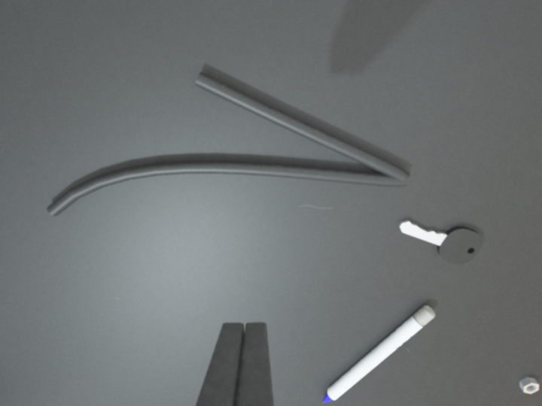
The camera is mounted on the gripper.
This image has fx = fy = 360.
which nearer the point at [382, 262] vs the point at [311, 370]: The point at [382, 262]
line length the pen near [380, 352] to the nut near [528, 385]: 11 cm
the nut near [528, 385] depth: 25 cm
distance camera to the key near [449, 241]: 20 cm
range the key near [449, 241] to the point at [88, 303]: 22 cm
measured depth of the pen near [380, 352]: 23 cm
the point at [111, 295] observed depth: 23 cm
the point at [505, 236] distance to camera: 20 cm
